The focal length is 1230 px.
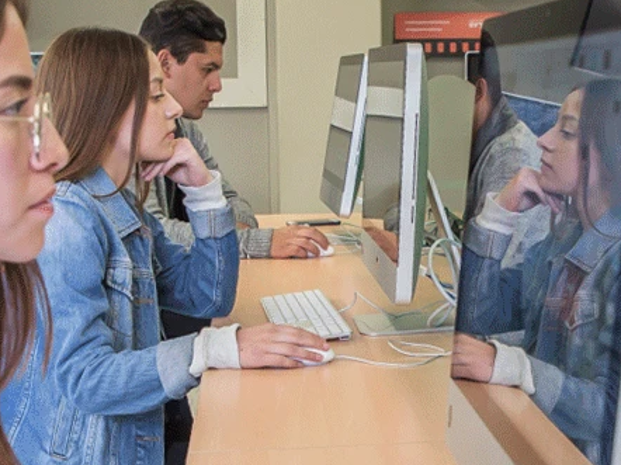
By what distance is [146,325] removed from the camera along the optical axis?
6.71ft

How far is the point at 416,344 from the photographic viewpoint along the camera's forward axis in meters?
2.08

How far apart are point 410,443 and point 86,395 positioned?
20.5 inches

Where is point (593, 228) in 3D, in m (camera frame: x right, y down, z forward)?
(0.18, 0.00, 0.77)

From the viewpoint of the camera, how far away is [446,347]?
6.72 feet

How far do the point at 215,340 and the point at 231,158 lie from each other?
3318 millimetres

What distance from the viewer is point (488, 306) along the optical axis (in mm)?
1110

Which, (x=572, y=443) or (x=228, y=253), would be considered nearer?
(x=572, y=443)

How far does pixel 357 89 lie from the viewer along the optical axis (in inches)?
102

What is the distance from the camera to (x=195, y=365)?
185 centimetres

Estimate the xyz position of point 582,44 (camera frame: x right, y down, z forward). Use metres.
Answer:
(0.18, -0.13, 0.83)

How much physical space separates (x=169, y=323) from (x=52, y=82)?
90cm

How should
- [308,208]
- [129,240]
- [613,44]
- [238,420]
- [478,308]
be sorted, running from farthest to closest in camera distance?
[308,208], [129,240], [238,420], [478,308], [613,44]

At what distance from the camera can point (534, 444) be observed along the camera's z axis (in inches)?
35.3

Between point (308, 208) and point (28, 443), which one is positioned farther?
point (308, 208)

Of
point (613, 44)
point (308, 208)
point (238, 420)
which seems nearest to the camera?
point (613, 44)

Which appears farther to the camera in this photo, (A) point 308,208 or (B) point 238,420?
(A) point 308,208

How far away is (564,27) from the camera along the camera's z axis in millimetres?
891

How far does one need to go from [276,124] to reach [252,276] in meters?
2.21

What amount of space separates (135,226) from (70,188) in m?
0.13

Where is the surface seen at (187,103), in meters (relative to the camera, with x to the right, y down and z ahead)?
(-0.34, -0.36, 3.58)

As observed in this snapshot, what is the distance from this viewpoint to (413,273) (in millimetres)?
1987

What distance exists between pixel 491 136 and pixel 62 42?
109 cm
